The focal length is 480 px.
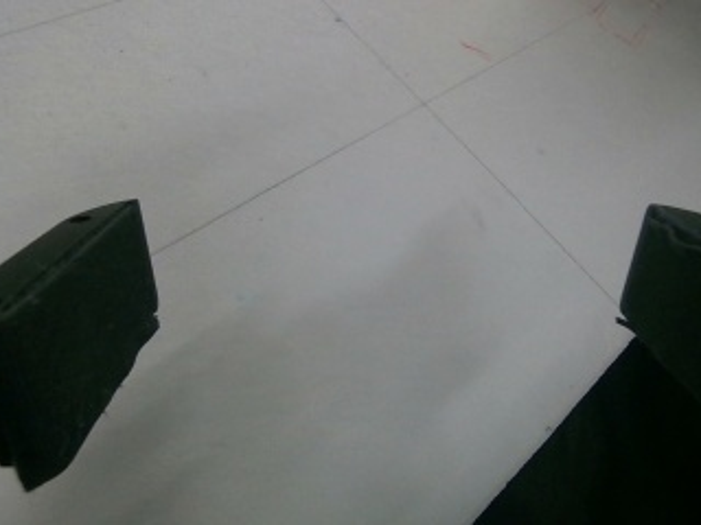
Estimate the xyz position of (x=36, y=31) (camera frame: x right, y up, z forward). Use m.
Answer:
(-0.101, 0.074, 0.152)

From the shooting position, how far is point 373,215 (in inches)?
5.81

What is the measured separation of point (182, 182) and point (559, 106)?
0.146 metres

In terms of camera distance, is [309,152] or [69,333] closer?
[69,333]

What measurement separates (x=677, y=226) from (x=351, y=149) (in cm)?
10.3

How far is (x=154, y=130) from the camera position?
145mm

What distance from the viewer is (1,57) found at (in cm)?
14.6

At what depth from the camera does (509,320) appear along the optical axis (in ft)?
0.465

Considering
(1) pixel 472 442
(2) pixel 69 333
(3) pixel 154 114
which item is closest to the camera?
(2) pixel 69 333

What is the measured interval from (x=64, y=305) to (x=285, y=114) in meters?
0.110

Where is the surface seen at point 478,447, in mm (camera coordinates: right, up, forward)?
(34, -48, 123)

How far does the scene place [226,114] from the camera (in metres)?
0.153

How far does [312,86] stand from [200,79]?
0.037m

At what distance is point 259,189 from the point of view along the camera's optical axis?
143 millimetres

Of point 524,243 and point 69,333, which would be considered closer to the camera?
point 69,333

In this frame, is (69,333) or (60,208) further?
(60,208)

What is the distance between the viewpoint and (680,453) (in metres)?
0.134

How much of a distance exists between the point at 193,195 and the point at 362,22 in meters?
0.101

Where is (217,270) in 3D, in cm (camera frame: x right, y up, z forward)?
(-3.6, -0.2, 13.0)

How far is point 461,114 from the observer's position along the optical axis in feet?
0.570

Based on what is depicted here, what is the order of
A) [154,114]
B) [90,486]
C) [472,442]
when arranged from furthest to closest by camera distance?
1. [154,114]
2. [472,442]
3. [90,486]

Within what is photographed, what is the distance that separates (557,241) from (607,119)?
0.070 meters

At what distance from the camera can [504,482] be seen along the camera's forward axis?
0.397 ft
